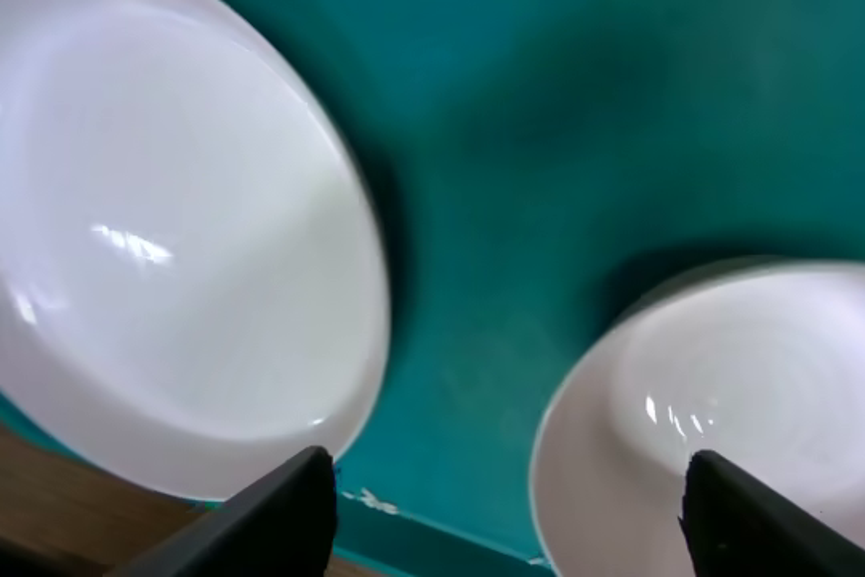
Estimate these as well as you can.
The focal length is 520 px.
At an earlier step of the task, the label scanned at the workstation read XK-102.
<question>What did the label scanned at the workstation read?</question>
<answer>XK-102</answer>
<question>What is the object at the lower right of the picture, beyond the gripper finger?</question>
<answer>It is a glossy white bowl.</answer>
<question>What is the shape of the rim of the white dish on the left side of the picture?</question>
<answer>Rounded, roughly oval</answer>
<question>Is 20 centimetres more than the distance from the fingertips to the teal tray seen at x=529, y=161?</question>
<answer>Yes.</answer>
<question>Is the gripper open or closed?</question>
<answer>The gripper is open.</answer>
